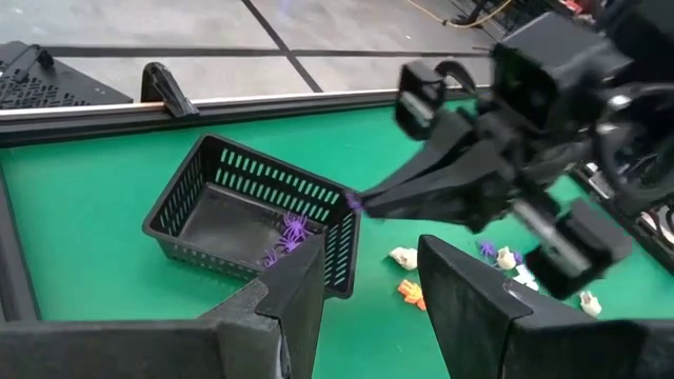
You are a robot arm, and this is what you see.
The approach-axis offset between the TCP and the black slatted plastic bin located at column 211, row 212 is 19.6 centimeters.
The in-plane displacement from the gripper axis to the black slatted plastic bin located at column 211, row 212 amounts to 13.1 centimeters left and 7.0 centimeters down.
